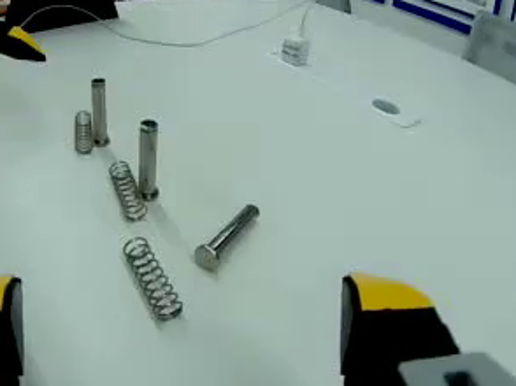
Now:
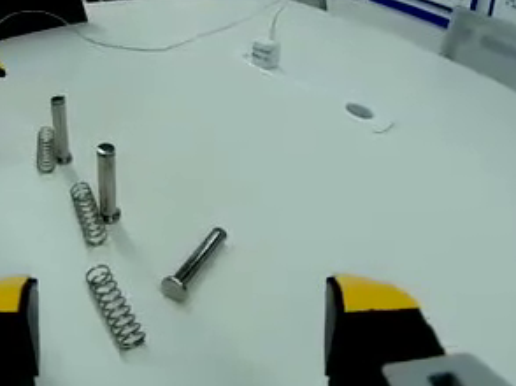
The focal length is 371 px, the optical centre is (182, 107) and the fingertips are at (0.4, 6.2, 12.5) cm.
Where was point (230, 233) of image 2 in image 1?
[261, 210]
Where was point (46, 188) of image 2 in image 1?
[83, 168]
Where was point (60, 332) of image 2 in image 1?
[95, 303]
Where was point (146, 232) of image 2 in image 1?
[182, 209]
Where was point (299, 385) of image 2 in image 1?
[316, 377]
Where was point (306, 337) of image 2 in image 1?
[323, 329]
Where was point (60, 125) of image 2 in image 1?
[99, 108]
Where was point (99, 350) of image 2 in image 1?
[135, 320]
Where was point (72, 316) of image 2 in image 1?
[109, 289]
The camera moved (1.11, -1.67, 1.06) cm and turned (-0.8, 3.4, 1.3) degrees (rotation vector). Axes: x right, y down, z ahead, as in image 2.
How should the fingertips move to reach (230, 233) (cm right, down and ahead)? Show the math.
In image 1: (261, 210)
Lens distortion: small
With the camera's turn undone = (261, 210) rotated by (0.8, -3.4, -1.3) degrees = (240, 202)
Shift in y = 202 - 233 = -31 px
Pixels from centre = 202 - 107 = 95 px
Depth = (focal length · move down - pixels from centre · move ahead) / shift = (371 · (-1.67) - 95 · 1.06) / (-31) = (-619.57 - 100.7) / (-31) = -720.27 / (-31) = 23.2 cm
Right of the camera ≈ 3.1 cm
Down from the camera ≈ 8.3 cm
Offset = (right, down, depth) - fingertips = (3.1, 8.3, 23.2) - (0.4, 6.2, 12.5) = (2.7, 2.1, 10.7) cm
Between the fingers? no
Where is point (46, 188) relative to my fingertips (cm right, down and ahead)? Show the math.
In image 1: (83, 168)
Lens distortion: too large to triangulate
Depth by eye ≈ 26.7 cm
Right of the camera ≈ -10.5 cm
Down from the camera ≈ 6.3 cm
Offset = (right, down, depth) - fingertips = (-10.5, 6.3, 26.7) - (0.4, 6.2, 12.5) = (-10.9, 0.1, 14.2) cm
Between the fingers? no
